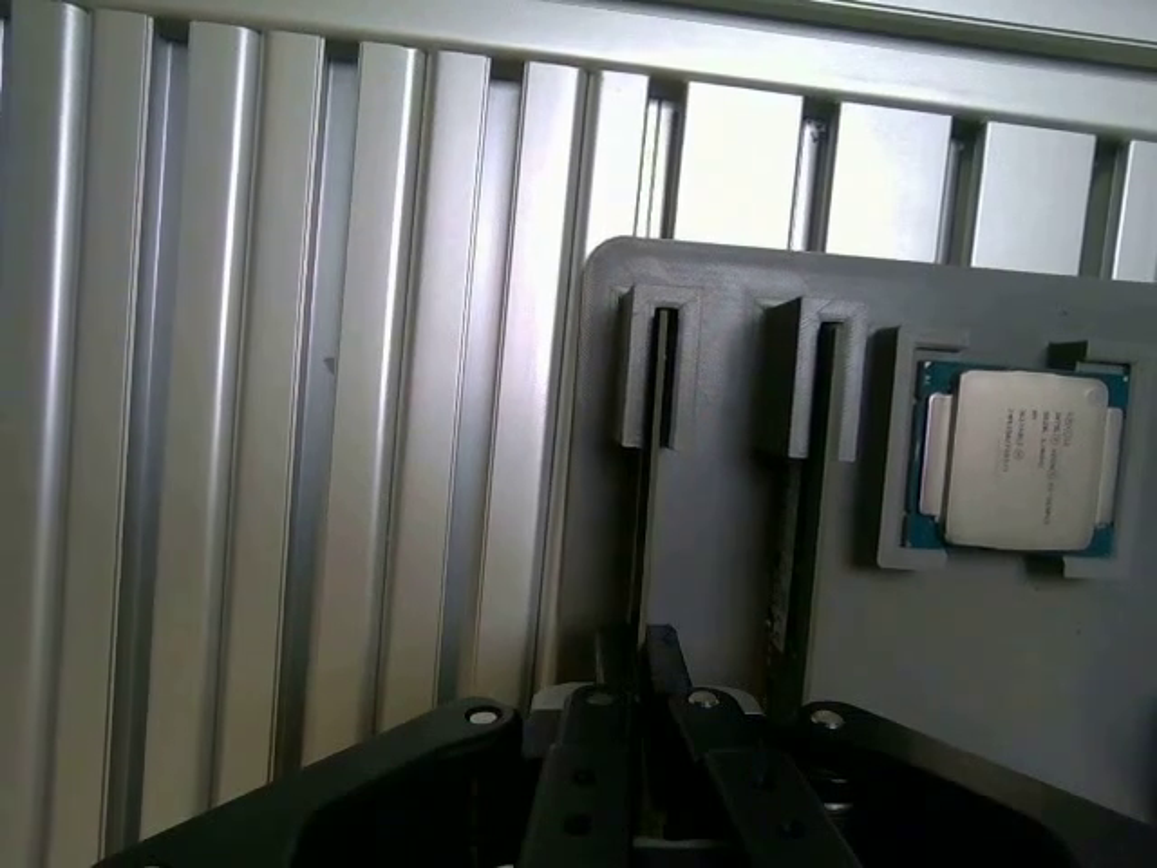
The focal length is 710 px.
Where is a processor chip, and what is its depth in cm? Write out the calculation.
Location: (1018, 451)
Endpoints: (1010, 548), (1023, 371)
Size in pixels = √((1023 - 1010)² + (548 - 371)²) = 177 px
True size ≈ 4.1 cm
Distance = focal length · true size / size in pixels = 710 · 4.1 / 177 = 16.4 cm
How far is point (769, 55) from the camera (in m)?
0.178
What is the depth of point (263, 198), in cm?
17.3
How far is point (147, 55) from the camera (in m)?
0.168
